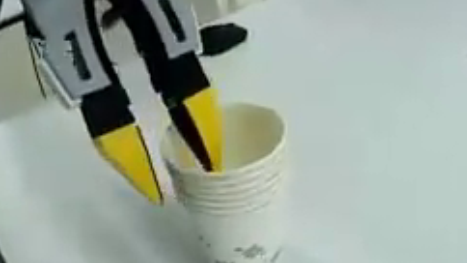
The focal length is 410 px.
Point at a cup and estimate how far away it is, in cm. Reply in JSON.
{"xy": [234, 204], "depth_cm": 22.1}
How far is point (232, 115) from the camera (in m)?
0.268
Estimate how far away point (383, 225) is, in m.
0.295
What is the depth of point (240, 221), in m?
0.229
